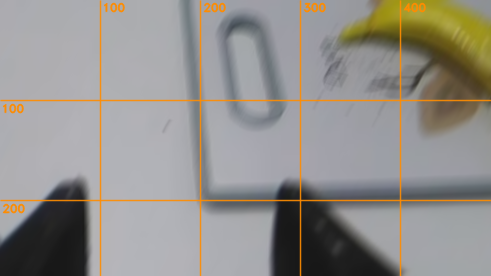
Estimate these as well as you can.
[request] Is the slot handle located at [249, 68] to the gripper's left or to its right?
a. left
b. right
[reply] b
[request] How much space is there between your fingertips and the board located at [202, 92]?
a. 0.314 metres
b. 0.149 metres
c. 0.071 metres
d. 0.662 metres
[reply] a
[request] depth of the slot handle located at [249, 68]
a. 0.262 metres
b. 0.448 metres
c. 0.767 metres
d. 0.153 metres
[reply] b
